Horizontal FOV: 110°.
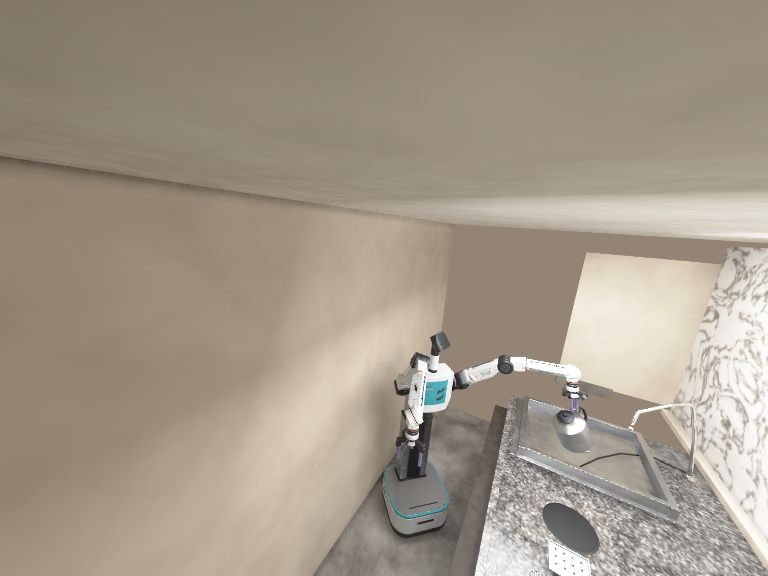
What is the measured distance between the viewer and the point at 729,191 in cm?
38.9

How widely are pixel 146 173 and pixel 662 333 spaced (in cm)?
381.7

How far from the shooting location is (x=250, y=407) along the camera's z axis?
1.196 m

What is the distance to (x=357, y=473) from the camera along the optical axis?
2239 millimetres

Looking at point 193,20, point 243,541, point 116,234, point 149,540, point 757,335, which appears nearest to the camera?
point 193,20

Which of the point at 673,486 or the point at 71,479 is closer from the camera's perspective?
the point at 71,479

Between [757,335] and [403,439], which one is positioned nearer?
[403,439]

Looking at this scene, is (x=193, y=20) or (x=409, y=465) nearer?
(x=193, y=20)

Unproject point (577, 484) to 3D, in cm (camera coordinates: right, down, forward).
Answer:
(123.4, 125.3, 173.0)

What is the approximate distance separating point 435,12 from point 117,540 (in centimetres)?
144.0

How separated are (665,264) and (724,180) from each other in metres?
3.065

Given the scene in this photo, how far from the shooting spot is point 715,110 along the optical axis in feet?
0.543

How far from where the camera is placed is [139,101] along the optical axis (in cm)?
21.7

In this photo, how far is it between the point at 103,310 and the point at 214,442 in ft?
2.156

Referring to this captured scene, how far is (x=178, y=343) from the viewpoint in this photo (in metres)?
0.900

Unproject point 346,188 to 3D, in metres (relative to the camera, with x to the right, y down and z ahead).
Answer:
(-0.093, -0.246, 0.670)

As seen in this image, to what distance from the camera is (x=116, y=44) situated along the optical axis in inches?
5.61

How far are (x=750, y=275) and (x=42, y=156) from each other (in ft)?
11.419

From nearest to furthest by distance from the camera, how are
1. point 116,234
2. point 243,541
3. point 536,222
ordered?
point 116,234
point 243,541
point 536,222

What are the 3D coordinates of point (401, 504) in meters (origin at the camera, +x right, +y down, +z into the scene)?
(0.140, 1.731, 2.170)

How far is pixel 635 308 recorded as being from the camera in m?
2.646

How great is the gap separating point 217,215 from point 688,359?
3.664 m

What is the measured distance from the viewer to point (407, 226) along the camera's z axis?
2.257 metres
